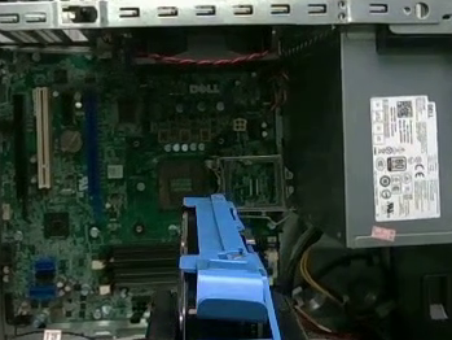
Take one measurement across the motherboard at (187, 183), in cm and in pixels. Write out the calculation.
Physical size ≈ 24.8 cm
Edges: (0, 189), (289, 181)
Size in pixels = √((289 − 0)² + (189 − 181)²) = 289 px
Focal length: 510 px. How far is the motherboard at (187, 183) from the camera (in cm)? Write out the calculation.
Depth = focal length × physical size / size in pixels = 510 × 24.8 / 289 = 43.8 cm
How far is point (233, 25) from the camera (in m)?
0.300
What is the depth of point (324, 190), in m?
0.355
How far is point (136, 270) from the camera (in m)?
0.445
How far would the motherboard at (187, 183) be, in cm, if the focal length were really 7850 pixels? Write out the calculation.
Depth = focal length × physical size / size in pixels = 7850 × 24.8 / 289 = 673.6 cm
